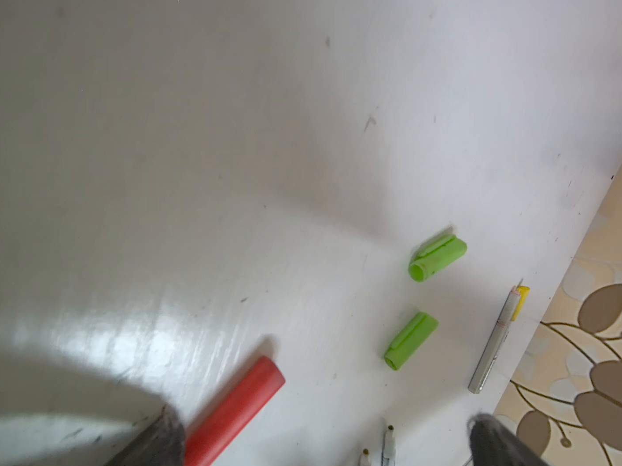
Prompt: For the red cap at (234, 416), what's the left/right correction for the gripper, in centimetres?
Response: Left 3.4 centimetres

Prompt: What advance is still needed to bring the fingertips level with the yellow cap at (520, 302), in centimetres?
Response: Approximately 21.9 centimetres

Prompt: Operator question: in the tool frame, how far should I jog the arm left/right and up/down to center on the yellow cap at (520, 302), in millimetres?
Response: Right 222 millimetres / down 102 millimetres

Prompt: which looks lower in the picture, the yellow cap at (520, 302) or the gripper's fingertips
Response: The gripper's fingertips

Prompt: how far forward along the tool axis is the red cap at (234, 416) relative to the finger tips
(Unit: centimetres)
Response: Approximately 0.9 centimetres

